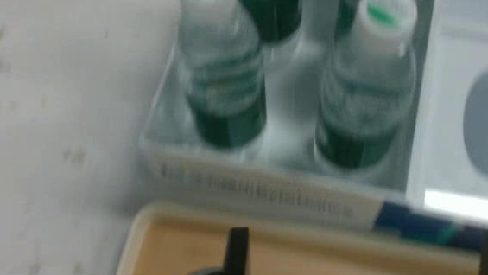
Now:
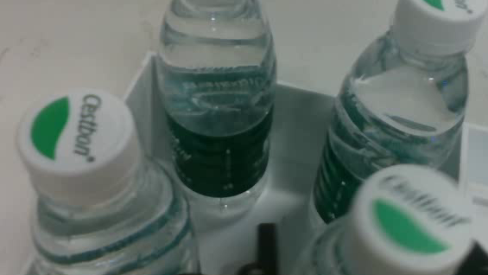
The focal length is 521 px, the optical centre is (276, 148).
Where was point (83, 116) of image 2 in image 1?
out of view
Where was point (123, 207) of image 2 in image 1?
[230, 22]
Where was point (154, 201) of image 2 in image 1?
[243, 21]
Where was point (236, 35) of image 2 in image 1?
out of view
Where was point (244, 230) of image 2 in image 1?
[287, 71]
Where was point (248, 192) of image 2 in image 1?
[288, 41]
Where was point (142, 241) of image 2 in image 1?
[239, 44]
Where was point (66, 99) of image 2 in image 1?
out of view
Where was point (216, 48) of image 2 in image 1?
out of view
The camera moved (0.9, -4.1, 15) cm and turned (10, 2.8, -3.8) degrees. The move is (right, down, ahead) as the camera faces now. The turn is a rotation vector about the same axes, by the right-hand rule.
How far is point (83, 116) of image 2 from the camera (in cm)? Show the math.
In image 1: out of view, so can't triangulate
Estimated depth ≈ 15.0 cm
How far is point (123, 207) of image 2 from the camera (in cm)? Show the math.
In image 1: (230, 22)
Lens distortion: small
Corrected for the turn = (230, 22) rotated by (-10, -2.8, 3.8) degrees = (211, 111)
Parallax in y = 111 − 207 = -96 px
Pixels from centre = 111 − 148 = -37 px
Depth = (focal length × move down − pixels from centre × move ahead) ÷ parallax = (521 × (-4.1) − (-37) × 15) ÷ (-96) = (-2136.1 − (-555)) ÷ (-96) = -1581.1 ÷ (-96) = 16.5 cm
